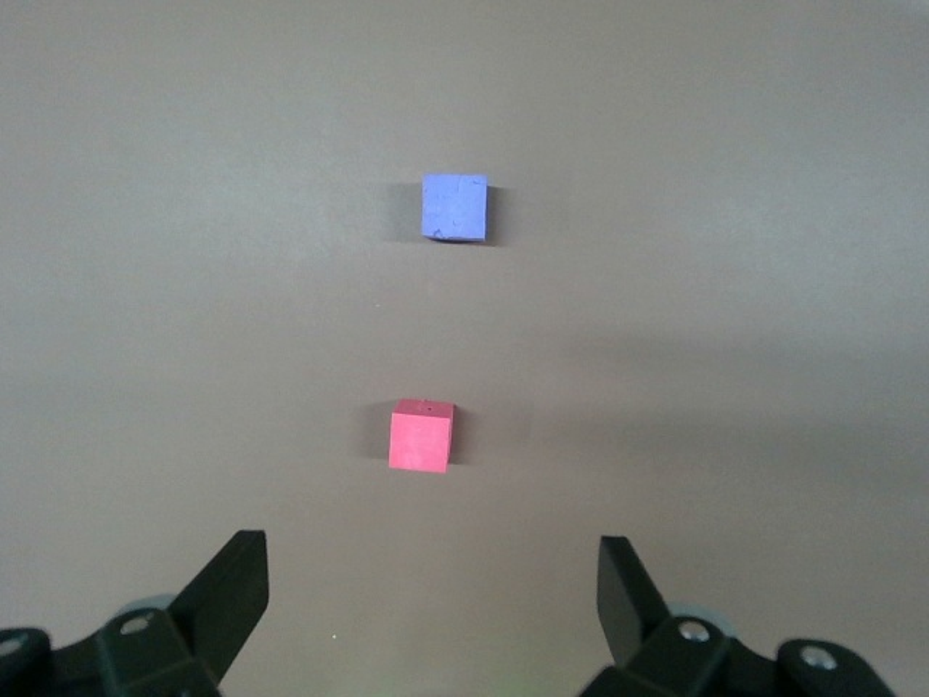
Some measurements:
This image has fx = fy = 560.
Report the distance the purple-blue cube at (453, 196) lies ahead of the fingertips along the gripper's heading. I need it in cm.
38.9

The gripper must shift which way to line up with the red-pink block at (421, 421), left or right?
left

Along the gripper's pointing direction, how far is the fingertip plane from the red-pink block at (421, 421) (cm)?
40.5

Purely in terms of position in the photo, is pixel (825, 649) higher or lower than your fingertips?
lower

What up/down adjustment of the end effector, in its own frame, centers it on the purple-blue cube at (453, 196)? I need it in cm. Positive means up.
17.9

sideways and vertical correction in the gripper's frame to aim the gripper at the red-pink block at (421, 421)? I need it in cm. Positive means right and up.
(-3.8, -4.1)

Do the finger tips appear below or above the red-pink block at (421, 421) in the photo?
below

